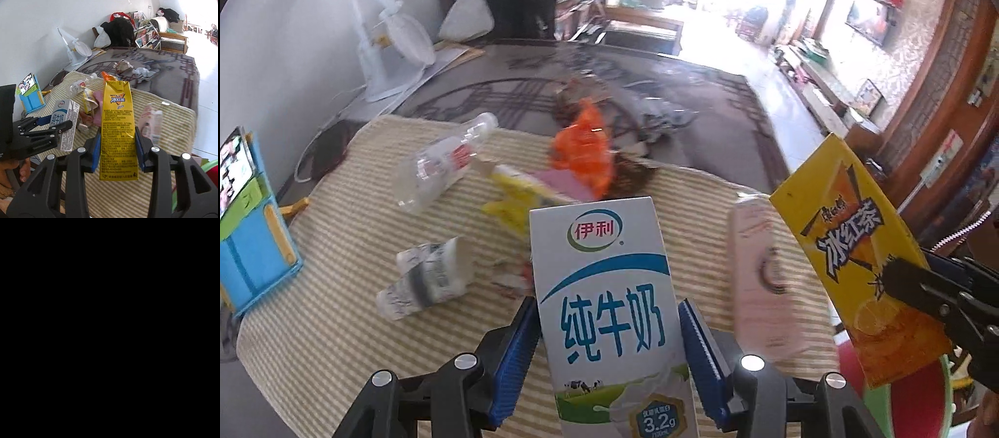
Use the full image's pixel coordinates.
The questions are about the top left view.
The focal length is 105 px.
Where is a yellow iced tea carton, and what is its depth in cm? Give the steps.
Pixel: (117, 129)
Edge pixels: (100, 129), (134, 130)
Size in pixels = sqrt((134 - 100)**2 + (130 - 129)**2) = 34 px
Real size ~ 3.7 cm
Depth = focal length * real size / size in pixels = 105 * 3.7 / 34 = 11.4 cm
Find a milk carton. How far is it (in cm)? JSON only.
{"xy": [70, 136], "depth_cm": 19.3}
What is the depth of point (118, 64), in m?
0.482
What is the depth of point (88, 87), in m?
0.495
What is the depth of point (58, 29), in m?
0.532
